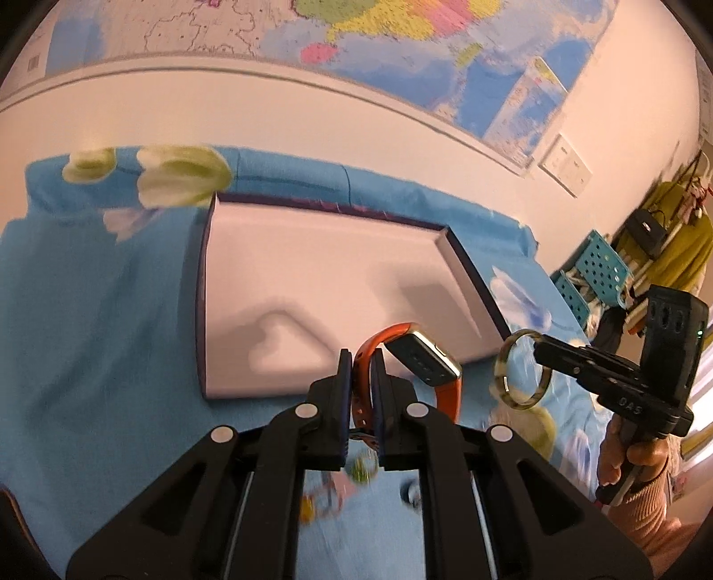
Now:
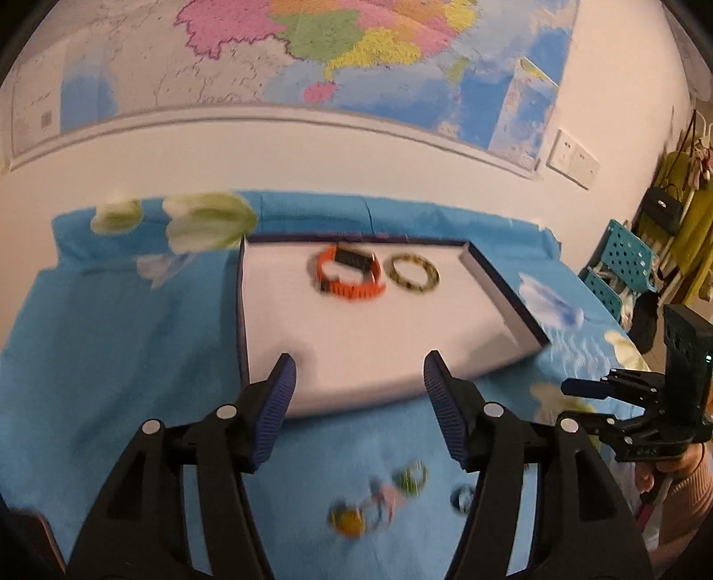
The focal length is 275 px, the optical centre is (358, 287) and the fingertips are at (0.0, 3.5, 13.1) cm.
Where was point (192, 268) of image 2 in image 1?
[159, 224]
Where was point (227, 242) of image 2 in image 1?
[198, 198]
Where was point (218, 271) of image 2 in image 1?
[184, 229]
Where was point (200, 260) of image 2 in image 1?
[167, 216]
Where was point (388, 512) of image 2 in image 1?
[338, 499]
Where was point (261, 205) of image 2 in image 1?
[238, 162]
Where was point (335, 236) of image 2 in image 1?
[311, 203]
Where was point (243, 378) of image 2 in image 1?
[198, 344]
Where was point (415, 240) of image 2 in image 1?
[393, 218]
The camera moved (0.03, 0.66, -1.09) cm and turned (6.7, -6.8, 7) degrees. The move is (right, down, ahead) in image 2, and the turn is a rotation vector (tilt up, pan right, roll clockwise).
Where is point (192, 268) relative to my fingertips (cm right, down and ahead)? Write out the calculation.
Match in image 1: (159, 224)
Lens distortion: too large to triangulate
Depth ≈ 24.2 cm
Right of the camera ≈ -16.9 cm
Down from the camera ≈ -1.9 cm
Offset = (right, down, depth) − fingertips = (-16.9, -1.9, 24.2) − (0.0, 3.5, 13.1) = (-16.9, -5.4, 11.1) cm
Would the fingertips close on that exact spot? no
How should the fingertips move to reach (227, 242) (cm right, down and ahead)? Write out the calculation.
Match in image 1: (198, 198)
Lens distortion: too large to triangulate
Depth ≈ 31.3 cm
Right of the camera ≈ -16.4 cm
Down from the camera ≈ -5.7 cm
Offset = (right, down, depth) − fingertips = (-16.4, -5.7, 31.3) − (0.0, 3.5, 13.1) = (-16.4, -9.2, 18.2) cm
Would the fingertips close on that exact spot? no
